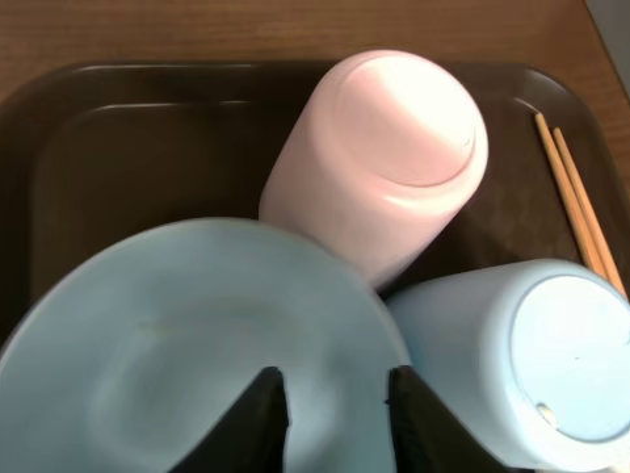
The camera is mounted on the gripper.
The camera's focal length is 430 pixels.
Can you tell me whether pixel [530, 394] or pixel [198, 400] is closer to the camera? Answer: pixel [530, 394]
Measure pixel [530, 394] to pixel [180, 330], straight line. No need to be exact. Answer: 11 centimetres
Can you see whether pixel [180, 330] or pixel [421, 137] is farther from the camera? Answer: pixel [180, 330]
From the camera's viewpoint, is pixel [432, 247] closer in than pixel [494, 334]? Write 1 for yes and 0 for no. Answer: 0
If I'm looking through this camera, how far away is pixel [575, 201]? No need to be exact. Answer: 22 centimetres
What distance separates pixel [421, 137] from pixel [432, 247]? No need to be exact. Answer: 9 centimetres
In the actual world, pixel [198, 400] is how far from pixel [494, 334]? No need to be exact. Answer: 10 centimetres
